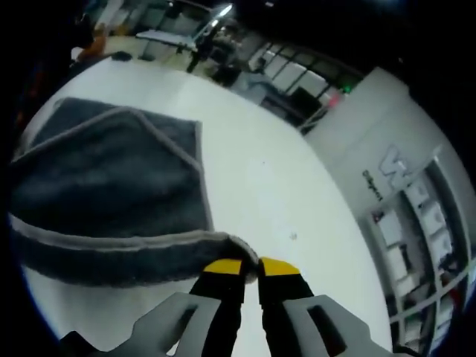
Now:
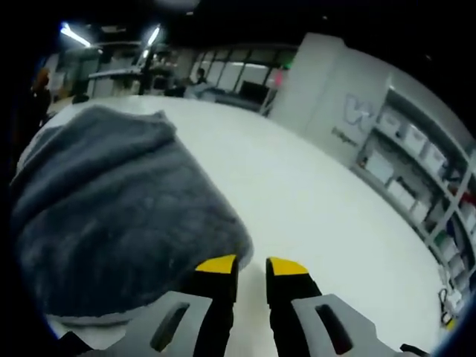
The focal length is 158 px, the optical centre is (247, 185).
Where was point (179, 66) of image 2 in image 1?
[243, 47]
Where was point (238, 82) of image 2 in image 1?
[294, 85]
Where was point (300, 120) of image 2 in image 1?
[338, 148]
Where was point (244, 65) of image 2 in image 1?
[306, 70]
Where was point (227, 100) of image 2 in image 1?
[276, 100]
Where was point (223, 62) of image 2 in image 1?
[287, 59]
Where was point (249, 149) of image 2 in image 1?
[276, 203]
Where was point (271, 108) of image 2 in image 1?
[313, 127]
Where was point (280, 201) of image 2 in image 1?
hidden
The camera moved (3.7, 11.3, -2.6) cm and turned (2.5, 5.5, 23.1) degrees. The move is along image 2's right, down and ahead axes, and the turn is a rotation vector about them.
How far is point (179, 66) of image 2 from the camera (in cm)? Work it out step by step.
Match in image 1: (243, 47)
Lens distortion: too large to triangulate
Depth by eye ≈ 397.6 cm
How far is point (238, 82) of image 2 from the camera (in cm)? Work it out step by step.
Match in image 1: (294, 85)
Lens distortion: too large to triangulate
Depth by eye ≈ 397.9 cm
